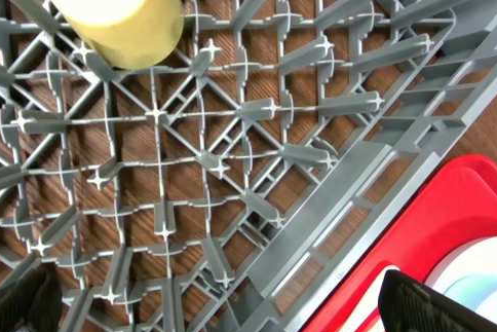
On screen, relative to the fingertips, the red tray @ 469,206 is higher.
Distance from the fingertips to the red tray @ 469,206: 14.9 inches.
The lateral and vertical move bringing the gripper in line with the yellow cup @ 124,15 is 1.9 inches left and 2.7 inches up.
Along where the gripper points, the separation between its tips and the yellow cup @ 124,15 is 4.5 inches.
